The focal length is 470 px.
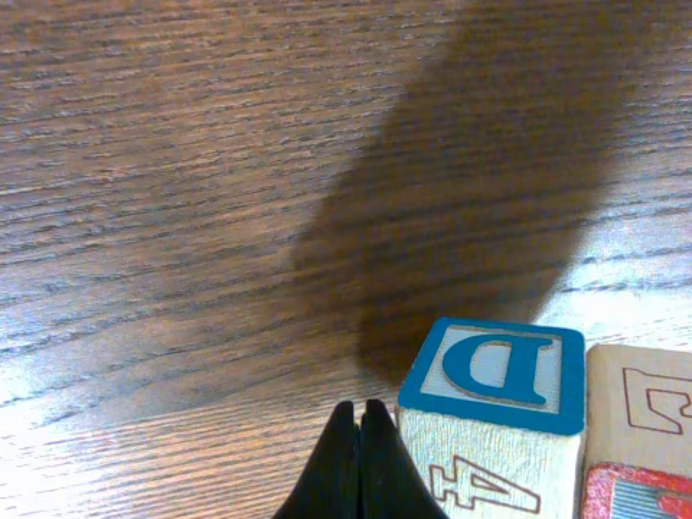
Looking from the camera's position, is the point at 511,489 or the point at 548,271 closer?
the point at 511,489

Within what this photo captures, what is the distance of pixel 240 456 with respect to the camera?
104 mm

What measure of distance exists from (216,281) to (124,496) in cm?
5.3

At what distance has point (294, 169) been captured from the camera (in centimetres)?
8.5

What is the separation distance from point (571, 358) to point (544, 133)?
4.4 cm

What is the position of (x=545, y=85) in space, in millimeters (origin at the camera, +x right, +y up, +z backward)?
(39, 34, -88)

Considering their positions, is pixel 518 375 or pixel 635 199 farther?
pixel 635 199

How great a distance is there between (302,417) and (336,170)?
0.055 metres

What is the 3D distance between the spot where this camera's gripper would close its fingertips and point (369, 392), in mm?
11

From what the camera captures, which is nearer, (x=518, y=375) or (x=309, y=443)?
(x=518, y=375)

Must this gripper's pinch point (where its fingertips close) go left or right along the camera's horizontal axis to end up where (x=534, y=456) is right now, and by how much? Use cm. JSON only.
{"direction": "right", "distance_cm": 2.6}

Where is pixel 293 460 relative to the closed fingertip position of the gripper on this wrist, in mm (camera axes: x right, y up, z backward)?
(-15, -12, -12)

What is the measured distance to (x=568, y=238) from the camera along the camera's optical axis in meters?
0.102

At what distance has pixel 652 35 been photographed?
0.089 m

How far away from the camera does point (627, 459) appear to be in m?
0.068

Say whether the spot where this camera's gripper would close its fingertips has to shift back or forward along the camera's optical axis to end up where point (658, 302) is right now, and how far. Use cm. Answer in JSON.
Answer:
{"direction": "forward", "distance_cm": 1.9}

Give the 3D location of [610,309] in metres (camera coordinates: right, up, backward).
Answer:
(0.065, -0.012, -0.111)

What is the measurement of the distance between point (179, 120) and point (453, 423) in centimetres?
6.7

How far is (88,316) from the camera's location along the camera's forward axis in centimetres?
8.6

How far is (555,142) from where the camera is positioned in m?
0.093

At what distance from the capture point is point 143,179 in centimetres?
8.0

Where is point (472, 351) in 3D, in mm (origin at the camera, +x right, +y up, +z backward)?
(24, -17, -88)

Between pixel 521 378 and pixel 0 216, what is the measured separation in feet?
0.298

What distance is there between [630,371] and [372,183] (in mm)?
59

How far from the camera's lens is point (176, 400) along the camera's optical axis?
3.77 inches
